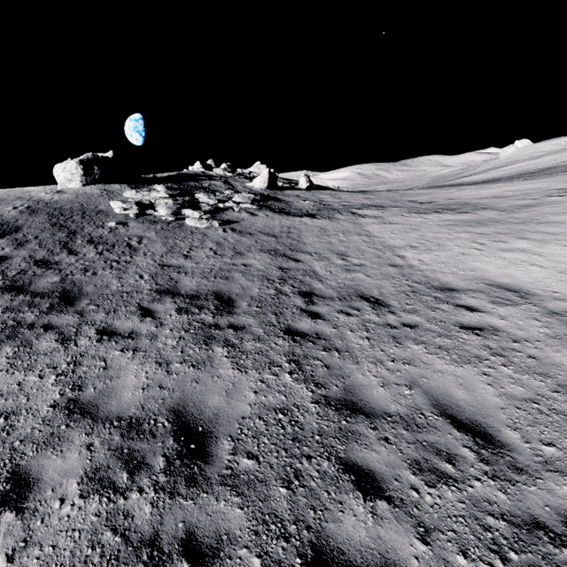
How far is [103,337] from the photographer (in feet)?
20.1

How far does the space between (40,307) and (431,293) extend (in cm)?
1056

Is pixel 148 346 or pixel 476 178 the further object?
pixel 476 178

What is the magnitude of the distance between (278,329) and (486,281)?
22.6ft

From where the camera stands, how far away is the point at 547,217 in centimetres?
1308

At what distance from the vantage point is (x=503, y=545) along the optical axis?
9.73 feet

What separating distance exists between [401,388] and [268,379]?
2.37 m

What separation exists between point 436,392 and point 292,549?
3355mm

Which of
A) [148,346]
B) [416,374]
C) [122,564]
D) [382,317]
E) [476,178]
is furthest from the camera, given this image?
[476,178]

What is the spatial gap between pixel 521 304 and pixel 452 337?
2833 millimetres

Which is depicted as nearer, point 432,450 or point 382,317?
point 432,450

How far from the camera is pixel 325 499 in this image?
336cm

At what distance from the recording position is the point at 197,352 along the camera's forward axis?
5793 millimetres

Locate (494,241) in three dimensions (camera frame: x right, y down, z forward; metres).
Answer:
(8.51, -1.70, 11.42)

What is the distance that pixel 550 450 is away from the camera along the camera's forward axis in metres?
3.92

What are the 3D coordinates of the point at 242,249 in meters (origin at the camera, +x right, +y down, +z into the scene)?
(-1.74, -1.44, 11.95)

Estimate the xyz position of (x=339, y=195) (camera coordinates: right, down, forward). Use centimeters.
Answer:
(572, -896, 2883)

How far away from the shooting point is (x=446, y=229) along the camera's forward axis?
13.7 meters

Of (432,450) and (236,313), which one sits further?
(236,313)

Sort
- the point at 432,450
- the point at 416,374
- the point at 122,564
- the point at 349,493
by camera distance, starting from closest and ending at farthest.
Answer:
the point at 122,564 → the point at 349,493 → the point at 432,450 → the point at 416,374

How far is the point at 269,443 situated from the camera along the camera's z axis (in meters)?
4.02

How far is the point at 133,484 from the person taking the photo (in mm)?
3455

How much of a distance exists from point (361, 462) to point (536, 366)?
4233 millimetres
